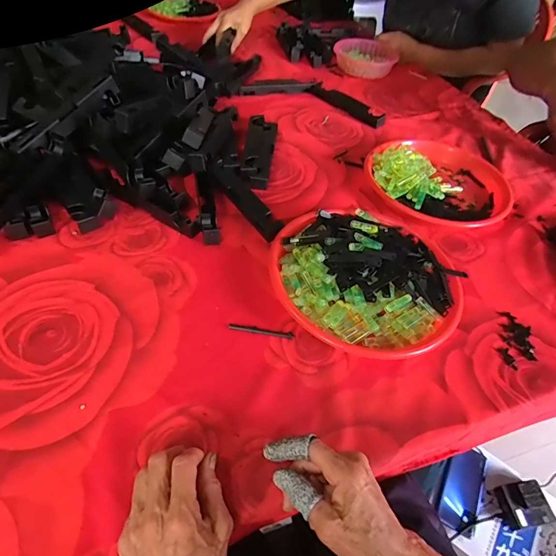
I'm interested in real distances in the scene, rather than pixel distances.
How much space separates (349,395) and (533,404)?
0.223 m

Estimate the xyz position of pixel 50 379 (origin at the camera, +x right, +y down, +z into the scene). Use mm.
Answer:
(-248, 110, 428)

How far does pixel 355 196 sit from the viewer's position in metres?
0.678

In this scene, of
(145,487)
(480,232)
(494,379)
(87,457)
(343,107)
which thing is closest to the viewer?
(145,487)

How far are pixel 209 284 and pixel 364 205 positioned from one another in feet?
1.027

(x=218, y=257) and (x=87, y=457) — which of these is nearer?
(x=87, y=457)

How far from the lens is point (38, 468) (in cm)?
37.2

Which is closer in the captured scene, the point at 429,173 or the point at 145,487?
the point at 145,487

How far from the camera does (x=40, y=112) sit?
676 millimetres

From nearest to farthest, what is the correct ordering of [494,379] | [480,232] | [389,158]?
1. [494,379]
2. [480,232]
3. [389,158]

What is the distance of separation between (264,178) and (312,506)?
0.508 m

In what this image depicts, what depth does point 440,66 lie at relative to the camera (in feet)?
3.330

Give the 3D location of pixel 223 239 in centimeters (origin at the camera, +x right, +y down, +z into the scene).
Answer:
(-8.2, -5.8, 58.2)

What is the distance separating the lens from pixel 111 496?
1.175 feet

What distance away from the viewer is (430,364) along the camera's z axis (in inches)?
18.03

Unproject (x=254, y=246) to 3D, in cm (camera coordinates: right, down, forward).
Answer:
(-3.5, -4.6, 57.2)

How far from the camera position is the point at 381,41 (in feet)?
3.549

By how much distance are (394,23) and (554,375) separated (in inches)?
38.98

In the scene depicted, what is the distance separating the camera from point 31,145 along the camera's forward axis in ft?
1.915

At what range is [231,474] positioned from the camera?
1.228 feet

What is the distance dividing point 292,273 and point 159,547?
308 millimetres

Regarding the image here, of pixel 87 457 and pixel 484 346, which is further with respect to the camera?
pixel 484 346

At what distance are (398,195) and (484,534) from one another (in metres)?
0.649
